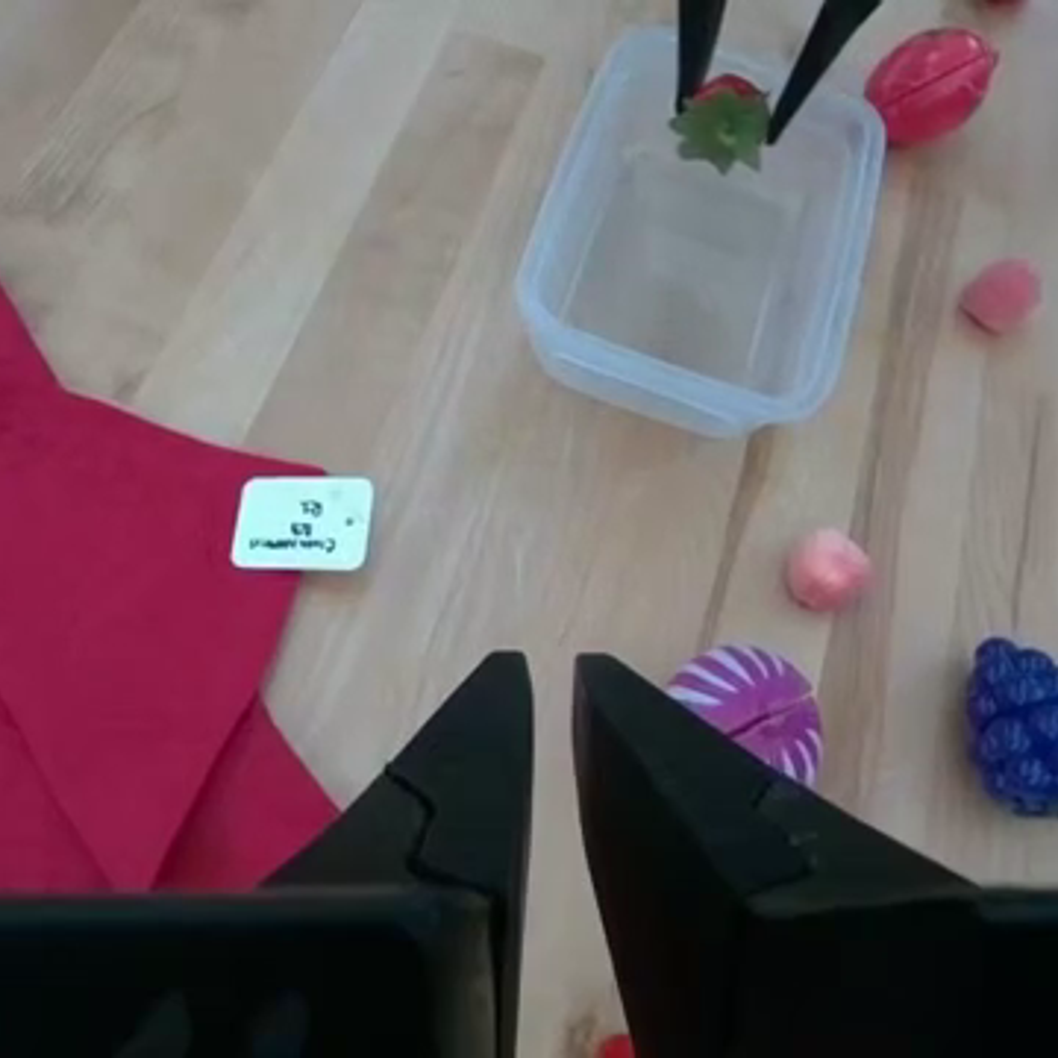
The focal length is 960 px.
How must the small red strawberry at (721, 121) translate in the camera frame (left/right, up/down, forward/back) to arrive where the cloth at (48, 633) is? (in cm)

24 left, then 19 down, then 4 back

Horizontal centring check: should the striped purple vegetable move left or right, with the camera held still?

left

Estimate the width of the small red strawberry at (721, 121): is it above 7 cm?

nope

On screen, is the striped purple vegetable positioned down or up compared with the small red strawberry at (721, 121)?

down

